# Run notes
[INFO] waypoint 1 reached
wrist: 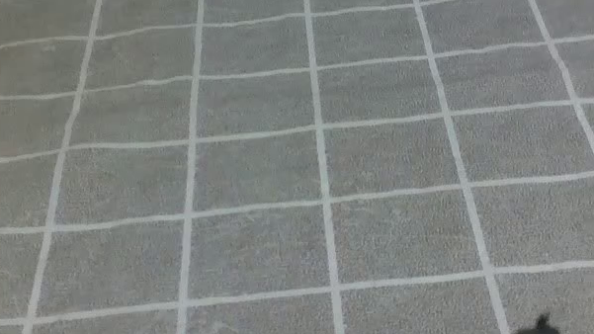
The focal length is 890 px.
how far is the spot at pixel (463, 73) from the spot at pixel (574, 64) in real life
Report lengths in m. 0.044 metres
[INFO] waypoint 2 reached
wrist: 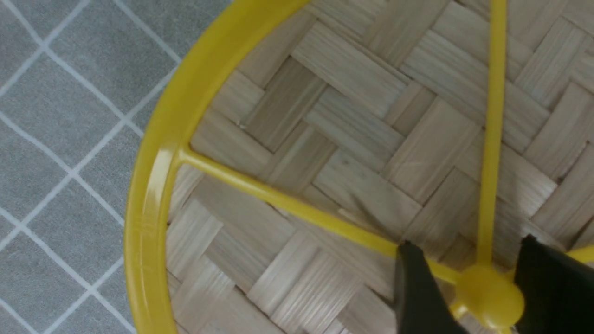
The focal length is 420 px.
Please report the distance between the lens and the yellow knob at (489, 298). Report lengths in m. 0.110 metres
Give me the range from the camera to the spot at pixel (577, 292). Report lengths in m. 0.087 metres
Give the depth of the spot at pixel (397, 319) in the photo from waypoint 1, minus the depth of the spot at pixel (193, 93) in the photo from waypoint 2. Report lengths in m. 0.140 metres
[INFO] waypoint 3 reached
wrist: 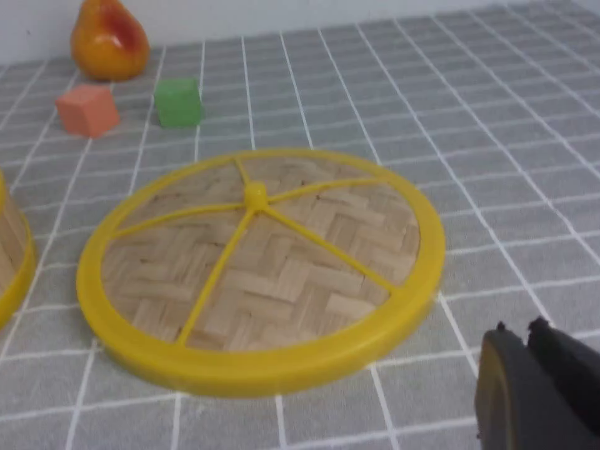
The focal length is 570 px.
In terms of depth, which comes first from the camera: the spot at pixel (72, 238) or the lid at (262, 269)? the lid at (262, 269)
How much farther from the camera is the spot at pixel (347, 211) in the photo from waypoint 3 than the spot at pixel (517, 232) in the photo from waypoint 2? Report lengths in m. 0.228 metres
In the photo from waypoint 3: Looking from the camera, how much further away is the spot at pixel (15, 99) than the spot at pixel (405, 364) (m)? 0.318 metres
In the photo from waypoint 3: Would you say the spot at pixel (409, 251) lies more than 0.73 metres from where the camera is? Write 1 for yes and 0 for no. 0
